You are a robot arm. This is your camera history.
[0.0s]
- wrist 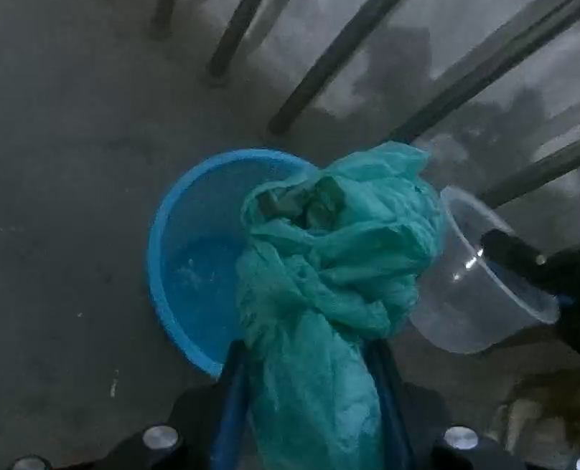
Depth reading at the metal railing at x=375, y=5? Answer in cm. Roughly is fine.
50 cm
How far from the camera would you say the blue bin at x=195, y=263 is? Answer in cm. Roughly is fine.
59 cm
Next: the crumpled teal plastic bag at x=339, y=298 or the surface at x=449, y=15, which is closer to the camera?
the crumpled teal plastic bag at x=339, y=298
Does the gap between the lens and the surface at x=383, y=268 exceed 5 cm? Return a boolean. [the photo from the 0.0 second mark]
true
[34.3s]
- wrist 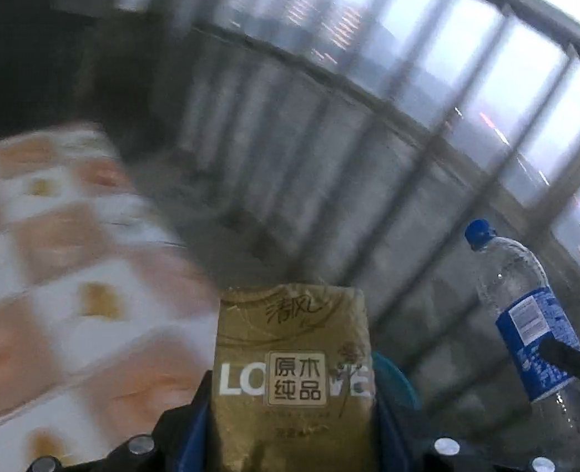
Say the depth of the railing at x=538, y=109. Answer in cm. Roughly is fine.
52 cm
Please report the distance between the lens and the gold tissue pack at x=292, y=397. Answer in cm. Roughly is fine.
10 cm
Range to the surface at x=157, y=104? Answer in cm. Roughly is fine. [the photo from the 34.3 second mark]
140 cm
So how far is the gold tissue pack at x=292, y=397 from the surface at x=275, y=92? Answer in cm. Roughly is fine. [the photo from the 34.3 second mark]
105 cm
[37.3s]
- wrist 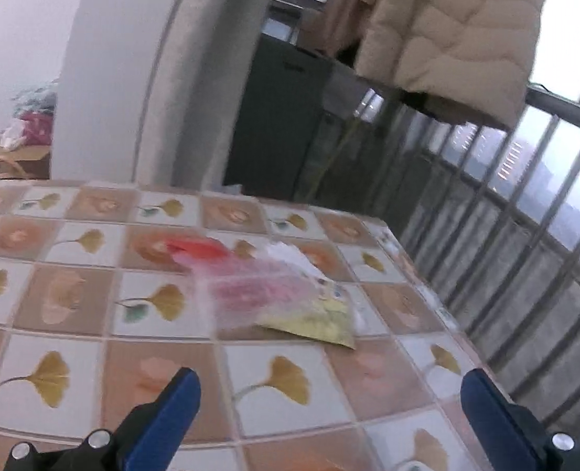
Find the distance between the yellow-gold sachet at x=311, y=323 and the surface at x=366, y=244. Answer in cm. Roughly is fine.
26 cm
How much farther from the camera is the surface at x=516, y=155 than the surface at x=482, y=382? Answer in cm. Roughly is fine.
85 cm
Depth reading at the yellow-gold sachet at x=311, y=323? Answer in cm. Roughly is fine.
31 cm
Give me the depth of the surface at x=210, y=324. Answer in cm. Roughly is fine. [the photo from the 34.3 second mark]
30 cm
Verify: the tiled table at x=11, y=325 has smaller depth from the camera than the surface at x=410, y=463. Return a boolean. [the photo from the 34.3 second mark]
false
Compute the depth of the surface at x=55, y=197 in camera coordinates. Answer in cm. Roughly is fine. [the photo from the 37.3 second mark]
39 cm
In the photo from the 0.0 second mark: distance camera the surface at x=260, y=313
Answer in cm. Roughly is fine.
12 cm
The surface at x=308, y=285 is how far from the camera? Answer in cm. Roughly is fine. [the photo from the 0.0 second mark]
11 cm
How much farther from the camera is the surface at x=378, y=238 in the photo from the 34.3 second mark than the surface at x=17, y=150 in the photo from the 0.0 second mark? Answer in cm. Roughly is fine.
35 cm
